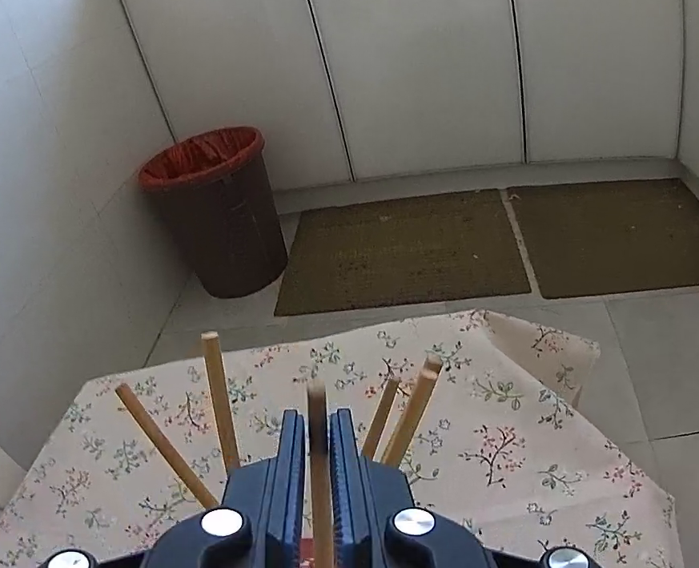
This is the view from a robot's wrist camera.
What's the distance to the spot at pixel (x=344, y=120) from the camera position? About 104 cm.
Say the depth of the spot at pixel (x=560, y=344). About 49 cm.
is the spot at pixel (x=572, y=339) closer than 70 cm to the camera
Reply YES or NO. YES.
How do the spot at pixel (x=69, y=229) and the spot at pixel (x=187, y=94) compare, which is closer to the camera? The spot at pixel (x=69, y=229).
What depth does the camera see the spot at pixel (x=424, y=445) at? About 38 cm.
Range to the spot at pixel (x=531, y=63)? About 91 cm.
